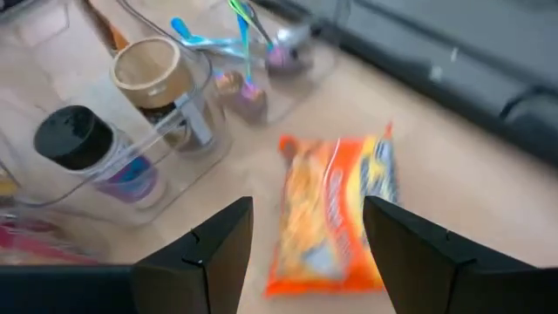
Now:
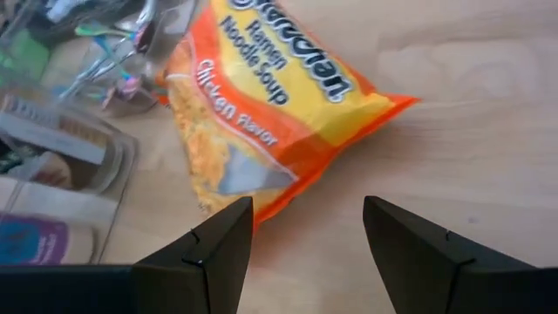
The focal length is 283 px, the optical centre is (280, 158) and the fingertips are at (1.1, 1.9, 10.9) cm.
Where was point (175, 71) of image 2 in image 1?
[315, 160]
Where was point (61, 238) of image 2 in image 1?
[153, 182]
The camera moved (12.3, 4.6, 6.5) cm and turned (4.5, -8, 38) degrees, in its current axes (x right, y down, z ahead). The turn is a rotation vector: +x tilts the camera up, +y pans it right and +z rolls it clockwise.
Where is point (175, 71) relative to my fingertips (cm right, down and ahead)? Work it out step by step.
Same point in image 1: (315, 160)
Lens distortion: small
Without the rotation = (315, 160) rotated by (-4.5, 8, -38) degrees = (354, 146)
Shift in x = 354 - 175 = 179 px
Pixels from centre = 354 - 280 = 74 px
Depth = (focal length * move right - pixels from centre * move ahead) / shift = (283 * 12.3 - 74 * 6.5) / 179 = (3480.9 - 481) / 179 = 2999.9 / 179 = 16.8 cm
Right of the camera = (x - centre x) * depth / focal length = (175 - 280) * 16.8 / 283 = -6.2 cm
Down from the camera = (y - centre y) * depth / focal length = (71 - 158) * 16.8 / 283 = -5.2 cm
From the fingertips = (right, down, depth) - fingertips = (-6.2, -5.2, 16.8) - (1.1, 1.9, 10.9) = (-7.3, -7.1, 5.9) cm
Would the fingertips close on that exact spot? no
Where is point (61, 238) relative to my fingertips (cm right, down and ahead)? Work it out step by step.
Same point in image 1: (153, 182)
Lens distortion: small
Without the rotation = (153, 182) rotated by (-4.5, 8, -38) degrees = (240, 261)
Shift in x = 240 - 61 = 179 px
Pixels from centre = 240 - 280 = -40 px
Depth = (focal length * move right - pixels from centre * move ahead) / shift = (283 * 12.3 - (-40) * 6.5) / 179 = (3480.9 - (-260)) / 179 = 3740.9 / 179 = 20.9 cm
Right of the camera: about -16.4 cm
Down from the camera: about 6.0 cm
From the fingertips = (right, down, depth) - fingertips = (-16.4, 6.0, 20.9) - (1.1, 1.9, 10.9) = (-17.5, 4.1, 10.0) cm
Would the fingertips close on that exact spot? no
